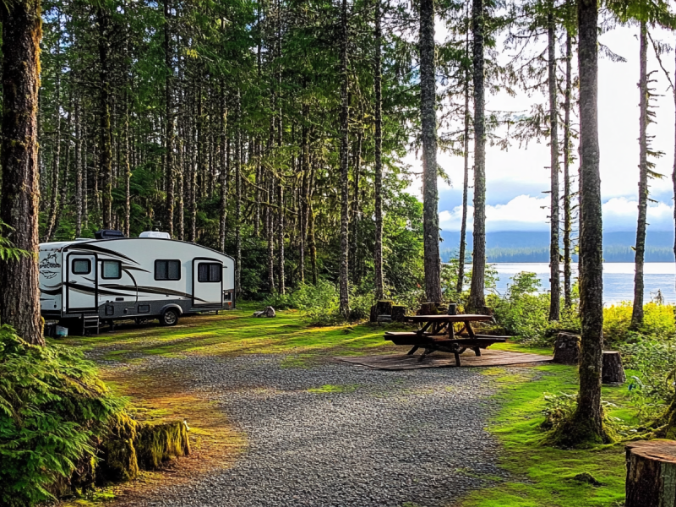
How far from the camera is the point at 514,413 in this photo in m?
6.49

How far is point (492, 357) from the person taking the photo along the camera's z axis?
1075cm

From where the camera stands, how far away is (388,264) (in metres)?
27.2

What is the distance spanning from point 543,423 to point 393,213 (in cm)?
2392

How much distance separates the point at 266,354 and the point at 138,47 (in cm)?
1306

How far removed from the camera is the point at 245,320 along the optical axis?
17589 millimetres

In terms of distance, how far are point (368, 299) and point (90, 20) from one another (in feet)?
42.7

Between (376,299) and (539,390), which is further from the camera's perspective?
(376,299)

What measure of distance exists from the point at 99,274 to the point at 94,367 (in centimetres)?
1071

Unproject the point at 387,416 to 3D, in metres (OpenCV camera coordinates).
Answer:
(0.57, 1.88, 6.38)

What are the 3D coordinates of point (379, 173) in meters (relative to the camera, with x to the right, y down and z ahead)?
(1.31, -2.51, 17.39)

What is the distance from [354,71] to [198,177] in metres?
16.4

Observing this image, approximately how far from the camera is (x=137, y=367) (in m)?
9.77

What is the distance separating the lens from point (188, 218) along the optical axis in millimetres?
27009

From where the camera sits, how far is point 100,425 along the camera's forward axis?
176 inches

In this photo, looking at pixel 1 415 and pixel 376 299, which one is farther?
pixel 376 299

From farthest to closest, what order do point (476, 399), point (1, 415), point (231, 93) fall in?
point (231, 93) → point (476, 399) → point (1, 415)

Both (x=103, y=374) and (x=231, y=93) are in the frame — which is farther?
(x=231, y=93)

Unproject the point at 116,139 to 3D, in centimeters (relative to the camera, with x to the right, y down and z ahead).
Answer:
(-1053, -543, 2600)

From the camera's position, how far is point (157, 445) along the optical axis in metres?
4.82

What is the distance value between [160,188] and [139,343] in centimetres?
2196

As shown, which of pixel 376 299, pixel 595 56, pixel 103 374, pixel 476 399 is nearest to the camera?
pixel 595 56

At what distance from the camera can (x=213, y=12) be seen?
19219 mm
